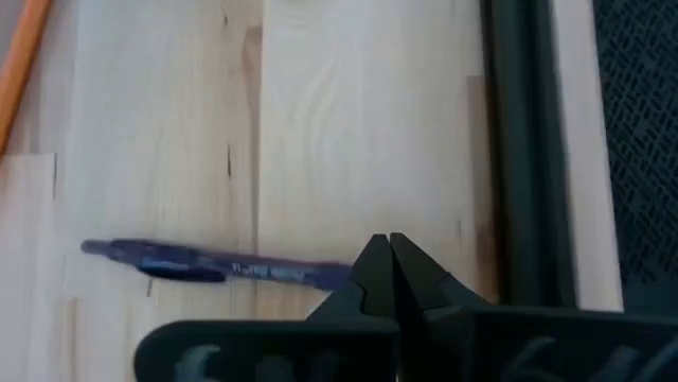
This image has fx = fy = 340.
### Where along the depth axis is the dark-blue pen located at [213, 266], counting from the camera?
13.6 cm

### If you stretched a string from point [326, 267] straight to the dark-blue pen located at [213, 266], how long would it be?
4.5 cm

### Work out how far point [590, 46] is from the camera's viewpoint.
12.8 cm

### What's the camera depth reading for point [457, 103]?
14.2 cm

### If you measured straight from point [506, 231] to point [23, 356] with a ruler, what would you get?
20.1 cm

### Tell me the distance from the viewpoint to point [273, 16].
15.2 cm

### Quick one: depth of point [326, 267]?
13.4 cm

